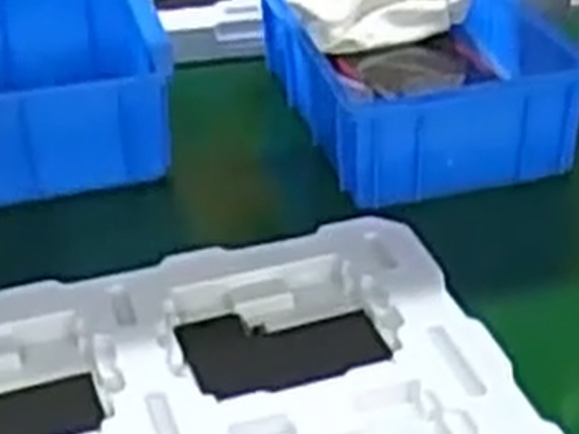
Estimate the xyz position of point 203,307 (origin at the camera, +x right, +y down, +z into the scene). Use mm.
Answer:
(-37, 39, 554)

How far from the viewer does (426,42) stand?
2.426 ft

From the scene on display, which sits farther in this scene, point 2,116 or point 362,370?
point 2,116

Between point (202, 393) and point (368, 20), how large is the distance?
0.306 m

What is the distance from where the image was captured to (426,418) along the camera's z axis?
1.587 feet

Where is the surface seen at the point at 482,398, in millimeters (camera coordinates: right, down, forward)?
(74, 70, 482)

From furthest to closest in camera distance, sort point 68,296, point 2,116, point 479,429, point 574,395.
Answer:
point 574,395
point 2,116
point 68,296
point 479,429

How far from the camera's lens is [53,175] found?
636 mm

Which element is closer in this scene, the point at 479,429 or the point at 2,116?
the point at 479,429

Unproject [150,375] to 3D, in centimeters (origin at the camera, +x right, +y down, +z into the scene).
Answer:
(-5.5, 6.3, 50.6)

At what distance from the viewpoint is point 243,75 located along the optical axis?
0.750 meters

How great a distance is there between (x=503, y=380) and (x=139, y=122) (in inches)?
9.64

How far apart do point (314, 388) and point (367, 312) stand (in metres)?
0.059

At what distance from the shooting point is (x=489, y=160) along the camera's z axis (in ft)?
2.058

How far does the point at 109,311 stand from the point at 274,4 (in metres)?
0.239

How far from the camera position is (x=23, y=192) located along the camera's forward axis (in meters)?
0.633

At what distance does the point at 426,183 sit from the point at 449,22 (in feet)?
0.477

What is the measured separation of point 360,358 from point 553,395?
0.331 meters

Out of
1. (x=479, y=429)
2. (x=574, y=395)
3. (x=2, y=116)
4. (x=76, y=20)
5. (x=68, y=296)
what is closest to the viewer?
(x=479, y=429)

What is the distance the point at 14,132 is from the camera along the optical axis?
2.052 feet

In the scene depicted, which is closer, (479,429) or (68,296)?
(479,429)

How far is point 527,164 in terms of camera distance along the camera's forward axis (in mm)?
640

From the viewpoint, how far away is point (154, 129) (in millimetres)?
644
